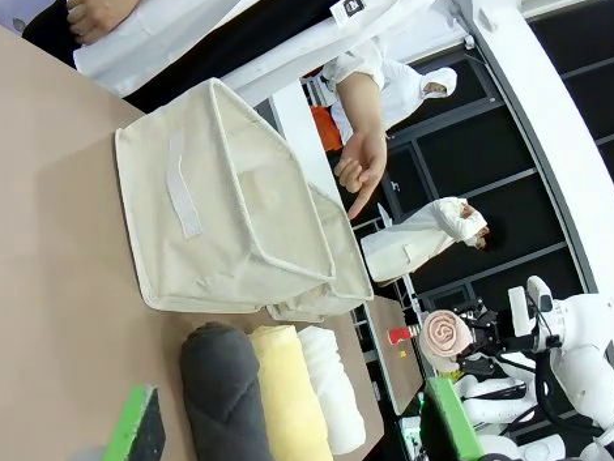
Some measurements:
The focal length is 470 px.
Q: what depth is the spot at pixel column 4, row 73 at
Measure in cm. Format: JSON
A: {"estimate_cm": 37}
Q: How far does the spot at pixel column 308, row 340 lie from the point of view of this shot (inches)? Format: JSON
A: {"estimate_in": 29}
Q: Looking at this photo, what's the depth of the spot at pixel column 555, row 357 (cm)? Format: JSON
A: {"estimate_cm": 75}
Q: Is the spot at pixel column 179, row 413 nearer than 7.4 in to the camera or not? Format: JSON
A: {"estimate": false}
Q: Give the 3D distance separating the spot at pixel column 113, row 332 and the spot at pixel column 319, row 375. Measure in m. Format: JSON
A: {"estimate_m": 0.41}
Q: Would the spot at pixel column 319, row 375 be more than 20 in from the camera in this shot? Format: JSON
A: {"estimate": true}
